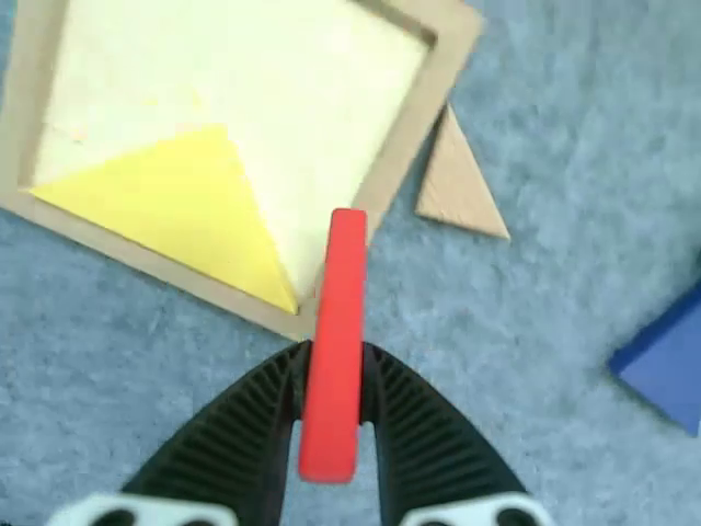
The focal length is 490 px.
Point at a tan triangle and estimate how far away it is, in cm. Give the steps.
Position in the image: (459, 176)
Opposite edges: (417, 199), (480, 171)
Size in the image = sqrt((480 - 417)**2 + (199 - 171)**2) = 69 px
Physical size ~ 2.2 cm
Distance = focal length * physical size / size in the image = 490 * 2.2 / 69 = 15.6 cm
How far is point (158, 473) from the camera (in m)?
0.080
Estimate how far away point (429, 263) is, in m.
0.179
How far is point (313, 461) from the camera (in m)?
0.097
